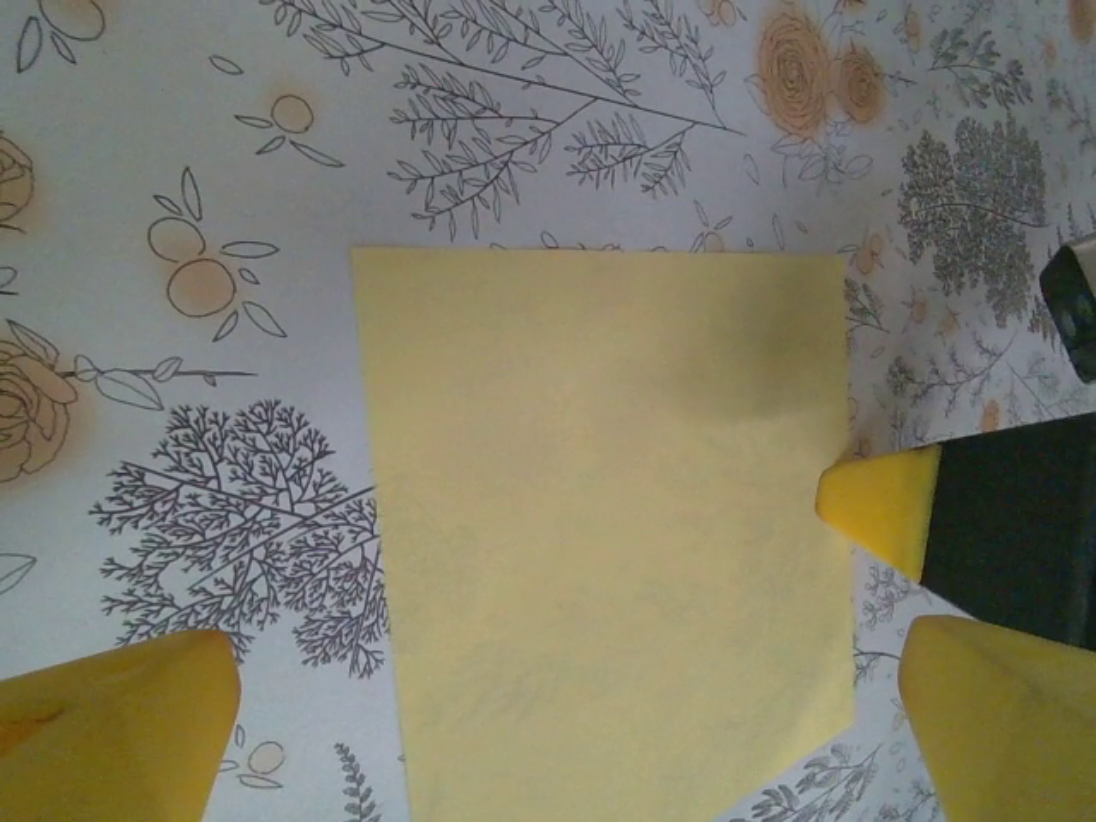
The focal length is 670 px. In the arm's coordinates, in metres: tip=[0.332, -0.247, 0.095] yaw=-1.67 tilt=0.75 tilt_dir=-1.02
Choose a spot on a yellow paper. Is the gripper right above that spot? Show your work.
Yellow paper: pixel (607, 432)
Where the gripper would land: (367, 555)
Offset right in the picture: about 0.072 m
Offset up in the picture: about 0.026 m
Picture right, in the arm's axes = (cos(yaw), sin(yaw)) = (cos(-1.67), sin(-1.67)) = (-0.099, -0.995)
Picture up, in the arm's axes = (-sin(yaw), cos(yaw)) = (0.995, -0.099)
Move = offset right * picture right + offset up * picture up = 0.072 * (-0.099, -0.995) + 0.026 * (0.995, -0.099) = (0.019, -0.074) m
Target = tip + move = (0.332, -0.247) + (0.019, -0.074) = (0.351, -0.321) m
Length of the move = sqrt(0.019^2 + (-0.074)^2) = 0.076 m
Lined up (within 0.02 m)? 0.076 >= 0.02, so no
